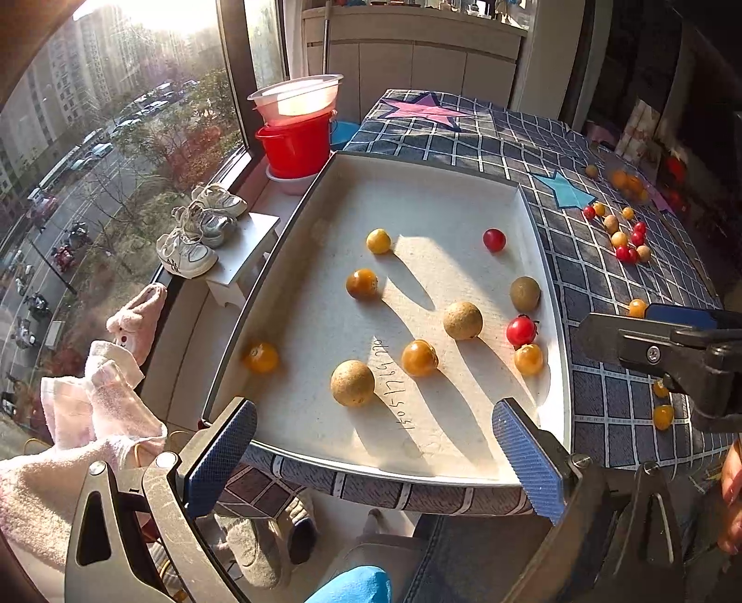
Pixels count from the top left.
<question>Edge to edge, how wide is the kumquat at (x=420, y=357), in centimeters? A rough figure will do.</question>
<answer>Looks like 2 cm.</answer>
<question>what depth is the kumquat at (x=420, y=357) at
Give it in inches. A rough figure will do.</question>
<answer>Maybe 7 in.</answer>
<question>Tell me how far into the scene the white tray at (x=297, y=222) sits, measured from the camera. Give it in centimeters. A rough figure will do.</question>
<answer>Roughly 22 cm from the viewpoint.</answer>
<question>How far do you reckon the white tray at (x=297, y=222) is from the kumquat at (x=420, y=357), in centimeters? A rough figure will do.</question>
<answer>Estimated: 14 cm.</answer>
